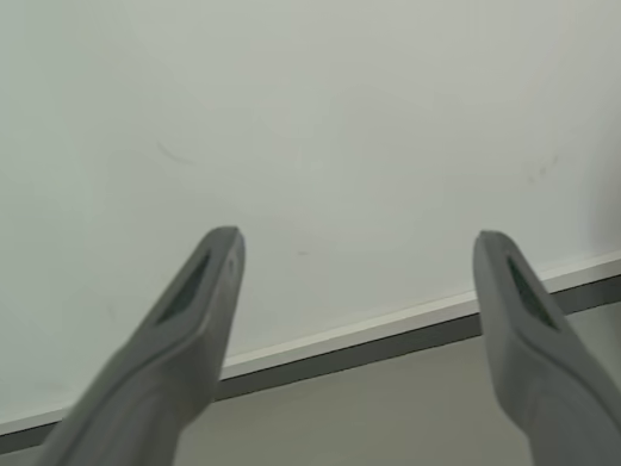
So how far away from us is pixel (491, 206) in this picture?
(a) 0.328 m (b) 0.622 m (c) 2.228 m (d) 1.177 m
b

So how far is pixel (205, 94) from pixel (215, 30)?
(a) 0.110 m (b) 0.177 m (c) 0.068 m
c

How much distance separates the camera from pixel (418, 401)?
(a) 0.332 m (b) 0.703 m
b

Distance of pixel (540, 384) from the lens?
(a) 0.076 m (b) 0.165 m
a

